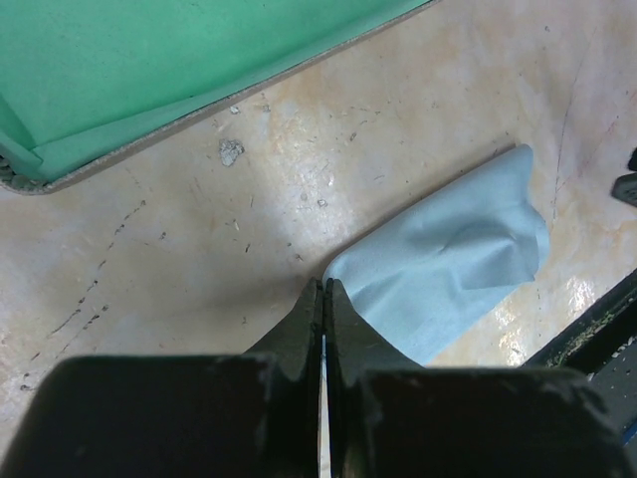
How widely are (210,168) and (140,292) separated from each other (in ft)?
0.154

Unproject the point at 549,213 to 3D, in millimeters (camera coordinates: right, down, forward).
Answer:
(119, -14, 203)

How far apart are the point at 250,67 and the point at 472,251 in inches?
4.60

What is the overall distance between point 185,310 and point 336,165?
0.076m

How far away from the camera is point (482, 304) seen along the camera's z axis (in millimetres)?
185

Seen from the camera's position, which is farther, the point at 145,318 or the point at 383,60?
the point at 383,60

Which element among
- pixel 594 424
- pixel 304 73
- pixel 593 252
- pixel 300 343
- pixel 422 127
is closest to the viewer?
pixel 594 424

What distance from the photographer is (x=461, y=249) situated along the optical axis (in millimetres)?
168

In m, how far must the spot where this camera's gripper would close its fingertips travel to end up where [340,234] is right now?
0.023

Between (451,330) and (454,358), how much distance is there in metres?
0.018

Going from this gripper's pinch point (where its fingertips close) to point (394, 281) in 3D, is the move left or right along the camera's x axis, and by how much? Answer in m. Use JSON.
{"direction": "right", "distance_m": 0.029}

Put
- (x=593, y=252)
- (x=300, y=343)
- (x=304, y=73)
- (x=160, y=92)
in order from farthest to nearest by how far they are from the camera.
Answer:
(x=593, y=252) → (x=304, y=73) → (x=160, y=92) → (x=300, y=343)

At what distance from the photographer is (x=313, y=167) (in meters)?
0.146

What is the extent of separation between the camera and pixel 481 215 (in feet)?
0.585

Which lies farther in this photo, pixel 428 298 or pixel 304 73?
pixel 428 298

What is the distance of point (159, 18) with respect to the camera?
116 millimetres

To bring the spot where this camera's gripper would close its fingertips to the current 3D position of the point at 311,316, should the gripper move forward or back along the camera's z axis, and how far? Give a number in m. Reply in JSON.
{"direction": "back", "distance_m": 0.044}

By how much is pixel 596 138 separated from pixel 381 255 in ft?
0.491

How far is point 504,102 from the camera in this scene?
0.179 meters

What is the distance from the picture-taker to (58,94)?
10.8 centimetres

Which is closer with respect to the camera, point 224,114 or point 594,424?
point 594,424

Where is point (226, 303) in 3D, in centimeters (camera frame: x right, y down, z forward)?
(-3.5, 2.3, 14.0)

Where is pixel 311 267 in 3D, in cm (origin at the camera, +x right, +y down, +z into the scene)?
(-0.5, 1.1, 15.1)

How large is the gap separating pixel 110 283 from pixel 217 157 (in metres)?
0.053

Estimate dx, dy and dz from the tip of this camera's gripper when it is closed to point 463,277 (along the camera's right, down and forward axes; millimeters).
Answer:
(62, -2, 26)

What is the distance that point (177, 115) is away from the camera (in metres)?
0.112

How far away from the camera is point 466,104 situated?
0.171 metres
